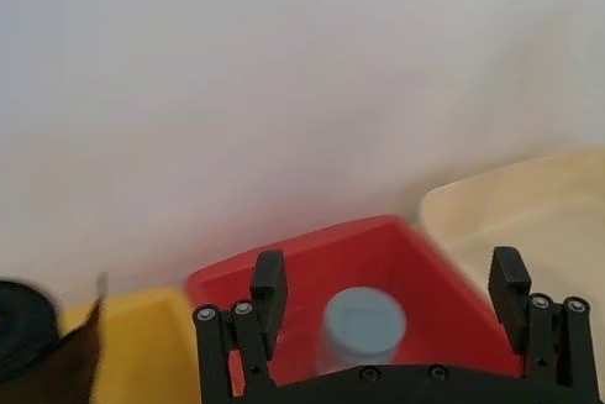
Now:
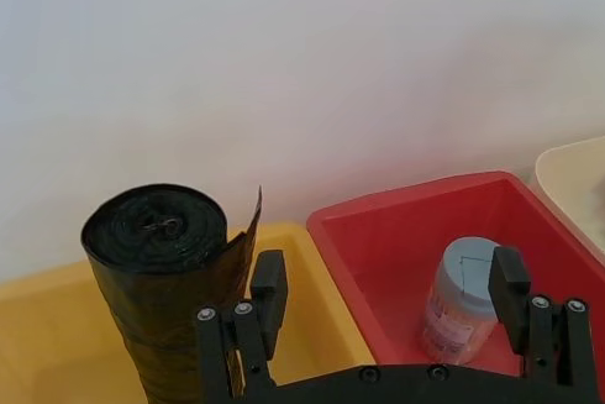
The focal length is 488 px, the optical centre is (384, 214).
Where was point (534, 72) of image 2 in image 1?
[411, 120]
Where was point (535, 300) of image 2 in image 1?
on the gripper
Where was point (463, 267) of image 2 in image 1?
[348, 321]
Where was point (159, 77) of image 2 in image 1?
out of view
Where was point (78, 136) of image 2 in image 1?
out of view
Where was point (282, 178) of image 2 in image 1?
[156, 240]
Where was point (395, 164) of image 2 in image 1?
[280, 216]
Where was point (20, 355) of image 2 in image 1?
out of view
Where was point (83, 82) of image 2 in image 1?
out of view
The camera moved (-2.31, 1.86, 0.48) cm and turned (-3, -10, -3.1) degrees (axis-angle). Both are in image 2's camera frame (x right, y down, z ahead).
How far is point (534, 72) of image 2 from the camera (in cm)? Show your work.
Match in image 1: (411, 120)
Lens distortion: small
Without the rotation = (411, 120) rotated by (3, 10, 3.1) degrees = (505, 94)
Disparity in x = 505 - 534 = -29 px
Pixels from centre = 505 - 384 = 121 px
Depth = (focal length · move right - pixels from centre · move ahead) / disparity = (488 · (-2.31) - 121 · 0.48) / (-29) = (-1127.28 - 58.08) / (-29) = -1185.36 / (-29) = 40.9 cm
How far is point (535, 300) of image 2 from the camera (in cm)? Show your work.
Match in image 1: it moves with the camera, so can't triangulate
Estimated depth ≈ 15.2 cm
